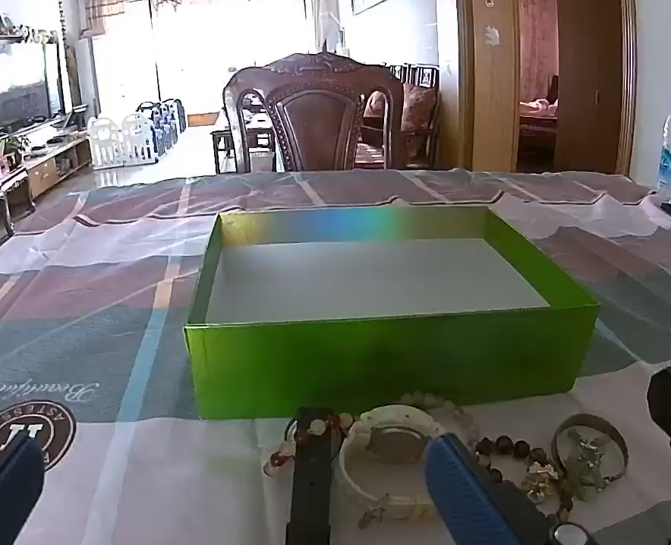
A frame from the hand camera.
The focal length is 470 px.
[request] I need the depth offset of the spot at pixel (310, 256) relative to the spot at pixel (298, 341), please. No need to be exact. Write numbers in words.
[reply] Twenty centimetres
[request] Who's farther from the camera here, the spot at pixel (574, 382) or the spot at pixel (197, 161)?
[reply] The spot at pixel (197, 161)
[request] How far would I have to move to get from the spot at pixel (280, 257) to the spot at pixel (197, 161) in a straight line? No need to be exact. Write numbers in words.
[reply] Four hundred twenty-six centimetres
[request] What distance is the spot at pixel (477, 99) from the camera at? No need to be exact. Write numbers in words.
[reply] Two hundred twenty-five centimetres
[request] Can you measure the spot at pixel (310, 256) to the spot at pixel (298, 341)? No need to be exact. Write numbers in words.
[reply] Twenty centimetres
